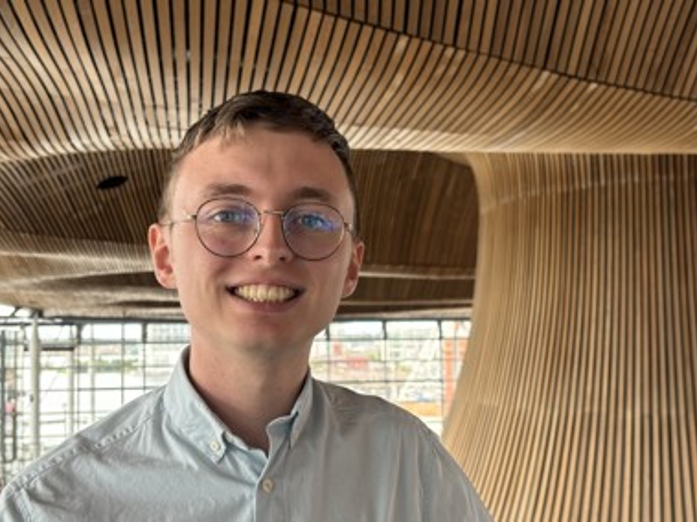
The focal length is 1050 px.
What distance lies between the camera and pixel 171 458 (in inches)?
51.3

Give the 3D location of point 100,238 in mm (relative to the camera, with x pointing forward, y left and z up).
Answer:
(11202, 2630, 243)

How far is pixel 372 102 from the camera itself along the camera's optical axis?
13.2 ft

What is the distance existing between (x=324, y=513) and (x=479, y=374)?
5.16 m

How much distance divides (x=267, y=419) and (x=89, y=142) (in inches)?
150

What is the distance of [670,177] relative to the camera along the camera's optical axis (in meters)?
5.74

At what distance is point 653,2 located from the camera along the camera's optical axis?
3.44m

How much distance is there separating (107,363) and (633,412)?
21.8 m

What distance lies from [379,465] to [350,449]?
0.05 m

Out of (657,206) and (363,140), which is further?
(657,206)

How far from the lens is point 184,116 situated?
14.1 feet

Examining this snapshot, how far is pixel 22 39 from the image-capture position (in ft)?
10.7

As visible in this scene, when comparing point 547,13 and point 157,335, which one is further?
point 157,335

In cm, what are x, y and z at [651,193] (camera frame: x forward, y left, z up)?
(576, -167, 37)

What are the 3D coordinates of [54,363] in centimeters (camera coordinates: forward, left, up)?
(2589, 720, -250)

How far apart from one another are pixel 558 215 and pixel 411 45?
2.86 metres

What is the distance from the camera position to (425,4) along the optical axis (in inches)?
129

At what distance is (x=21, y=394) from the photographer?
24.6m

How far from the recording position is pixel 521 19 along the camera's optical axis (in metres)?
3.44

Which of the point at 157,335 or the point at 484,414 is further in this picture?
the point at 157,335

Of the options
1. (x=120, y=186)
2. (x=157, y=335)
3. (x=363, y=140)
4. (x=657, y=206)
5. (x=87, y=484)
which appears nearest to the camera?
(x=87, y=484)

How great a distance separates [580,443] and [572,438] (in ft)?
0.17

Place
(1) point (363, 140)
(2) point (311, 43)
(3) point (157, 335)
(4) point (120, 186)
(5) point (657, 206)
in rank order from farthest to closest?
(3) point (157, 335) > (4) point (120, 186) > (5) point (657, 206) > (1) point (363, 140) > (2) point (311, 43)
